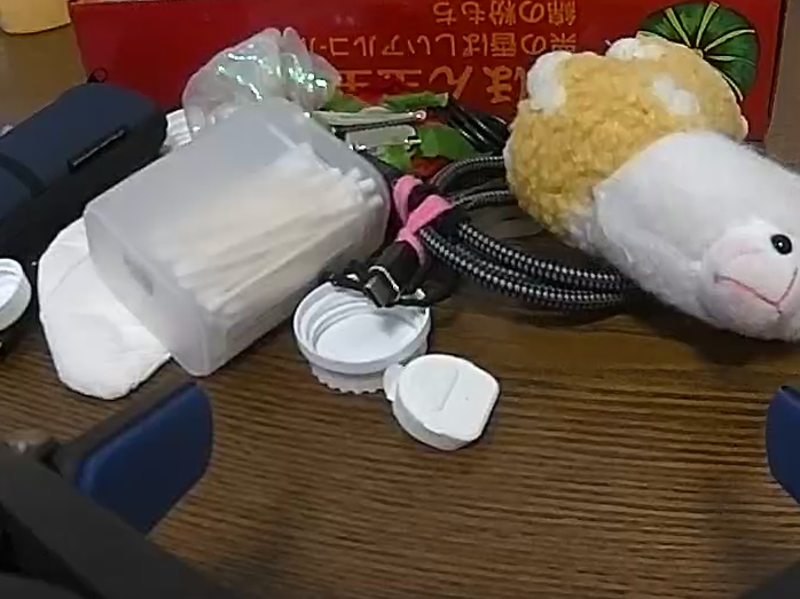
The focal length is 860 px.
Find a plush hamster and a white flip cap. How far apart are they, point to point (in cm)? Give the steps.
Plush hamster: pixel (627, 152), depth ≈ 24.5 cm
White flip cap: pixel (442, 396), depth ≈ 22.8 cm
Gap across the image ≈ 8.5 cm
Depth gap = 24.5 - 22.8 = 1.7 cm
Total distance = sqrt(gap across the image^2 + depth gap^2) = sqrt(8.5^2 + 1.7^2) = 8.7 cm
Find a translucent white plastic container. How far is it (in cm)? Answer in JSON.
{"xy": [213, 241], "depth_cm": 24.6}
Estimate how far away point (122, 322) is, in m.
0.26
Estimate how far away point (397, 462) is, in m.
0.22
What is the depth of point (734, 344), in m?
0.26
